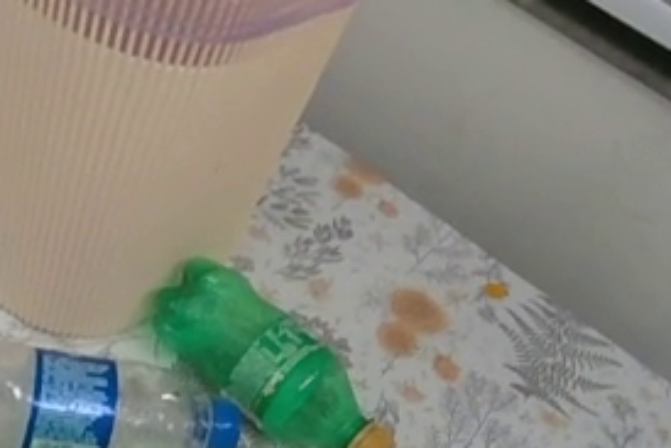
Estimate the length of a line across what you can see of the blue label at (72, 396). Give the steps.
True size ≈ 4.5 cm
Edge pixels: (65, 446), (79, 356)
Size in the image = √((79 - 65)² + (446 - 356)²) = 91 px
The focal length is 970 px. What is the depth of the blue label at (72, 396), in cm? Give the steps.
Depth = focal length × true size / size in the image = 970 × 4.5 / 91 = 48.0 cm
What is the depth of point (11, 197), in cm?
50.4
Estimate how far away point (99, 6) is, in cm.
41.8
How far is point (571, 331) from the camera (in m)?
0.760
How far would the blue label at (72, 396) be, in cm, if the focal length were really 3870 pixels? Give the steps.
Depth = focal length × true size / size in the image = 3870 × 4.5 / 91 = 191.4 cm
